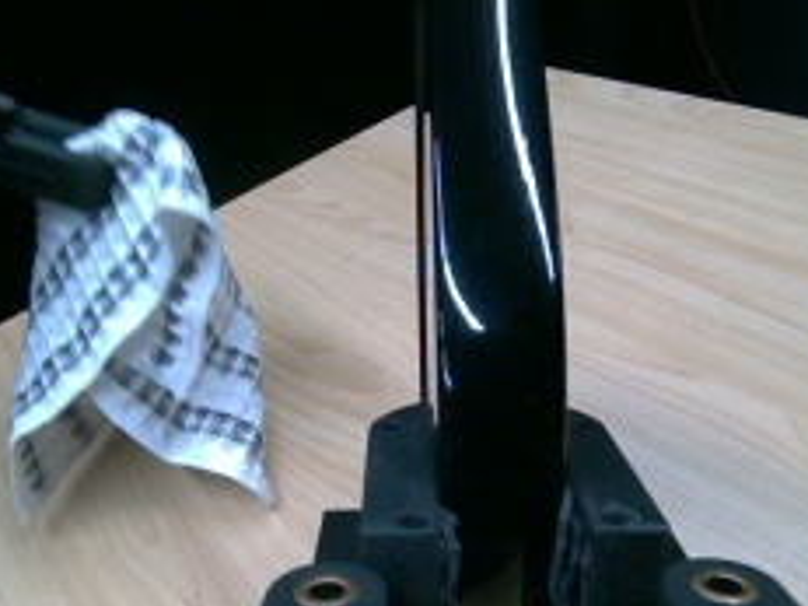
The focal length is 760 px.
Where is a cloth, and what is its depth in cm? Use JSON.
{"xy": [138, 366], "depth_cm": 32.0}
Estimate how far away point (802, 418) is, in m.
0.312
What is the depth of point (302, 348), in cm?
42.0
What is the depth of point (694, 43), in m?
1.425
